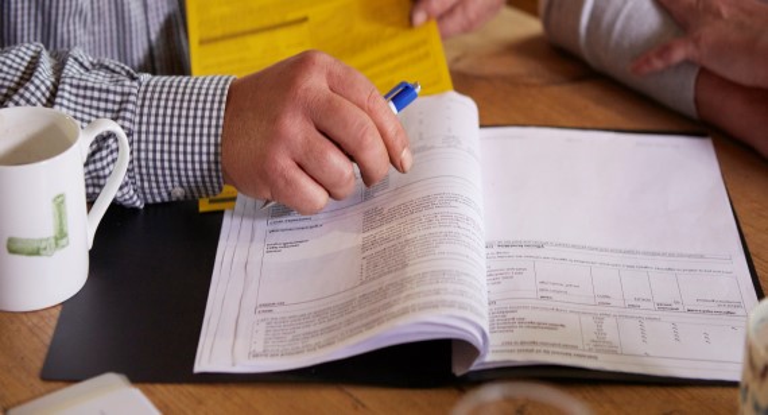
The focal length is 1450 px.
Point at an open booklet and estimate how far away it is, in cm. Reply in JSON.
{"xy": [497, 258], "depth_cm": 100.9}
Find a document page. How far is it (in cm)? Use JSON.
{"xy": [357, 260], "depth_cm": 97.8}
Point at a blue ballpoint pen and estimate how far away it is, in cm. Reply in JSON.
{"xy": [395, 104], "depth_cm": 108.4}
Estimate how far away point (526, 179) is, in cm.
111.1
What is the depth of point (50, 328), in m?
0.94
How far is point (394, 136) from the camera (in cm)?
104.6
